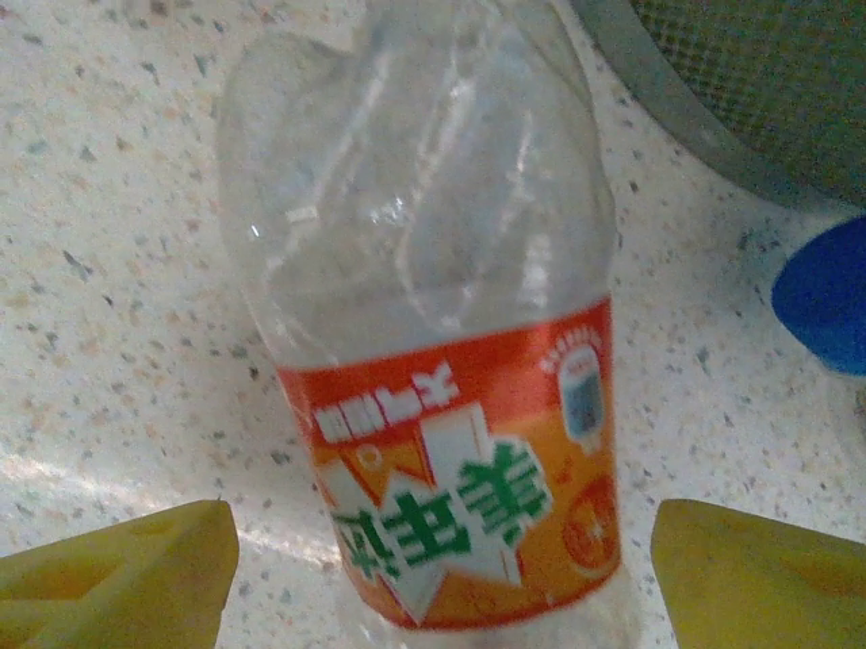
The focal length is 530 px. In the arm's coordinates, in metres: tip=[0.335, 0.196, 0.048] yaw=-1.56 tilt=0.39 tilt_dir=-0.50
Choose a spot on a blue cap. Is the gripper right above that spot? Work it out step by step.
Blue cap: at (826, 291)
Going straight down, the gripper lands at: (442, 526)
Offset right in the image ≈ 0.082 m
Offset up in the image ≈ 0.039 m
Image right, in the arm's axes = (cos(yaw), sin(yaw)) = (cos(-1.56), sin(-1.56)) = (0.011, -1.000)
Image up, in the arm's axes = (-sin(yaw), cos(yaw)) = (1.000, 0.011)
Move = offset right · image right + offset up · image up = 0.082 · (0.011, -1.000) + 0.039 · (1.000, 0.011) = (0.040, -0.082) m
Goal = tip + move = (0.335, 0.196) + (0.040, -0.082) = (0.375, 0.114) m
Distance to move = √(0.040² + (-0.082)²) = 0.091 m
Lined up (within 0.02 m)? 0.091 ≥ 0.02, so no
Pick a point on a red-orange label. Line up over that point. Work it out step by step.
Red-orange label: at (447, 446)
Going straight down, the gripper lands at: (442, 526)
Offset right in the image ≈ -0.004 m
Offset up in the image ≈ 0.022 m
Image right, in the arm's axes = (cos(yaw), sin(yaw)) = (cos(-1.56), sin(-1.56)) = (0.011, -1.000)
Image up, in the arm's axes = (-sin(yaw), cos(yaw)) = (1.000, 0.011)
Move = offset right · image right + offset up · image up = -0.004 · (0.011, -1.000) + 0.022 · (1.000, 0.011) = (0.022, 0.004) m
Goal = tip + move = (0.335, 0.196) + (0.022, 0.004) = (0.357, 0.200) m
Distance to move = √(0.022² + 0.004²) = 0.022 m
Lined up before moving (within 0.02 m)? 0.022 ≥ 0.02, so no
